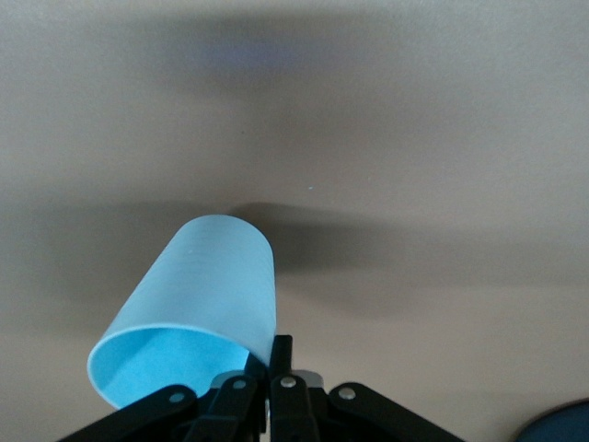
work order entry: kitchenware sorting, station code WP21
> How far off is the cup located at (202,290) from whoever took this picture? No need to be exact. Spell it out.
One hundred forty-two millimetres
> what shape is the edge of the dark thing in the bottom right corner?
curved, like part of a circle
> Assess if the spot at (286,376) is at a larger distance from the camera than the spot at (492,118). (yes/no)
No
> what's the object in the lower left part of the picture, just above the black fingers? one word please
cup
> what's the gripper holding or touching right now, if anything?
it's got hold of a light blue cup by the rim.
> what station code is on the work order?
the station code is WP21.
